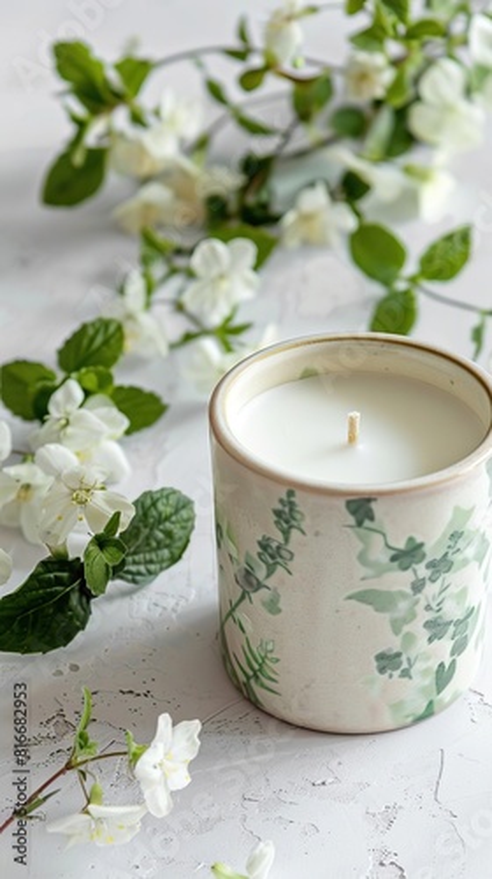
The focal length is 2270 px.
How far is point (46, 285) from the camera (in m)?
0.81
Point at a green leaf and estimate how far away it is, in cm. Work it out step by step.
Position in the image: (157, 535)
Edge pixels: (132, 582), (178, 491)
Size in pixels = √((178 - 132)² + (582 - 491)²) = 102 px
True size ≈ 2.9 cm
Distance = focal length · true size / size in pixels = 2270 · 2.9 / 102 = 64.5 cm
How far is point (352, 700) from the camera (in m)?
0.59
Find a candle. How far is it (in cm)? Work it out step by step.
Position in the image: (382, 440)
Edge pixels: (231, 426), (484, 429)
Size in pixels = √((484 - 231)² + (429 - 426)²) = 253 px
True size ≈ 6.6 cm
Distance = focal length · true size / size in pixels = 2270 · 6.6 / 253 = 59.2 cm
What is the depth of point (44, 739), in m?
0.61
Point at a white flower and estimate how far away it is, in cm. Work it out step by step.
Position in the image: (178, 196)
Edge pixels: (116, 220), (241, 174)
Size in pixels = √((241 - 116)² + (220 - 174)²) = 133 px
True size ≈ 4.9 cm
Distance = focal length · true size / size in pixels = 2270 · 4.9 / 133 = 83.6 cm
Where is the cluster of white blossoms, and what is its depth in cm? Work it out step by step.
Position in the image: (153, 786)
Edge pixels: (67, 844), (201, 726)
Size in pixels = √((201 - 67)² + (844 - 726)²) = 179 px
True size ≈ 4.4 cm
Distance = focal length · true size / size in pixels = 2270 · 4.4 / 179 = 55.8 cm
